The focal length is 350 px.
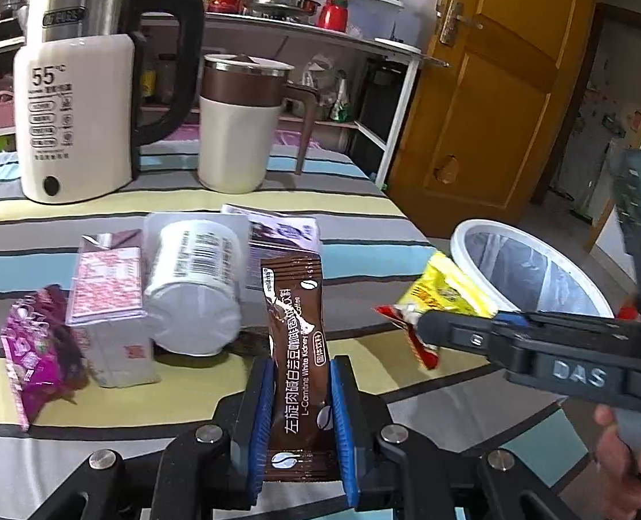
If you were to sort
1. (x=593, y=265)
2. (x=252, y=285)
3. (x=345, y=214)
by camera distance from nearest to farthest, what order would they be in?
(x=252, y=285), (x=345, y=214), (x=593, y=265)

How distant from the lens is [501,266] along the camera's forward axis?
474 millimetres

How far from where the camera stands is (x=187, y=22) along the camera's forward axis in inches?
10.13

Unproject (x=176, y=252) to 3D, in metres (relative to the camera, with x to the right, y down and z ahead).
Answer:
(-0.069, -0.004, 0.160)

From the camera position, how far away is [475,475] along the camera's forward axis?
0.066 meters

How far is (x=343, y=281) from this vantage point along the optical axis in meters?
0.271

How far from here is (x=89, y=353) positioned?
0.132m

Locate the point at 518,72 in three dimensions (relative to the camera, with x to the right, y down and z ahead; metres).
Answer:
(0.806, -0.760, 1.111)

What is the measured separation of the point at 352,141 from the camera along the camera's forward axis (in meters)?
1.399

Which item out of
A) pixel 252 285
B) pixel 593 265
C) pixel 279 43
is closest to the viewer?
pixel 252 285

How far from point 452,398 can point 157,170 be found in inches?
14.53

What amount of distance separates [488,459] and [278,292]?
0.335ft

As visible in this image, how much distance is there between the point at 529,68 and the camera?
1104mm

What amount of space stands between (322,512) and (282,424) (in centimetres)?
6.6

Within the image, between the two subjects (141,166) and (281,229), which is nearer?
(281,229)

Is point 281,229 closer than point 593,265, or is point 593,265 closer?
point 281,229

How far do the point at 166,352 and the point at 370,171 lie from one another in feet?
3.943

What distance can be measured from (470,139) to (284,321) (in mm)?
1386

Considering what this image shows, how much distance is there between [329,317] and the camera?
0.770 feet

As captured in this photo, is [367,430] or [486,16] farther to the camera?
[486,16]

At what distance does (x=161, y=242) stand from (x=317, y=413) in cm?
12.4

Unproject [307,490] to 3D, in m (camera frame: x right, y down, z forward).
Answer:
(-0.005, 0.104, 0.135)

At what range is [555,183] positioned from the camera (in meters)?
2.674
